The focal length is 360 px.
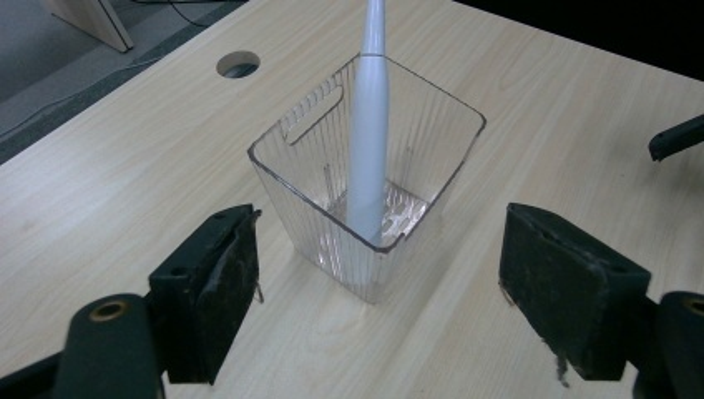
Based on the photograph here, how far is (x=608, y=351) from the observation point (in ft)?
0.224

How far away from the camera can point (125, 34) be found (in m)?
1.405

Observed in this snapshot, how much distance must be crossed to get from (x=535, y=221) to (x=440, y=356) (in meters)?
0.185

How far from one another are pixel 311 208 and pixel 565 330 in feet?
0.404

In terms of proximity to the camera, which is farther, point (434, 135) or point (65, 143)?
point (65, 143)

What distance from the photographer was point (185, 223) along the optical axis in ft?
0.979

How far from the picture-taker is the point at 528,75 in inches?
15.41

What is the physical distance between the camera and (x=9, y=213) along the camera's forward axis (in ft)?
1.003

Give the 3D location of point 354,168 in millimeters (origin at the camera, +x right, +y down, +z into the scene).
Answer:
(1, -20, 233)

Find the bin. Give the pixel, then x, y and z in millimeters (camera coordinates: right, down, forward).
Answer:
(311, 226), at (-23, 15, 203)

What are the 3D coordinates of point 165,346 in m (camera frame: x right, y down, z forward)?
(-0.035, 0.028, 0.068)

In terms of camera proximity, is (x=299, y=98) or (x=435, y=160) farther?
(x=299, y=98)

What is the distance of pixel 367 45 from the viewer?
0.707ft

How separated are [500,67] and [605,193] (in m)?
0.177

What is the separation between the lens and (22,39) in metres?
1.491

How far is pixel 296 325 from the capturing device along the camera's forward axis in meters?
0.253

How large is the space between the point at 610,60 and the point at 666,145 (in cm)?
17.5

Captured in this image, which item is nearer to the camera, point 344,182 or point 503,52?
point 344,182
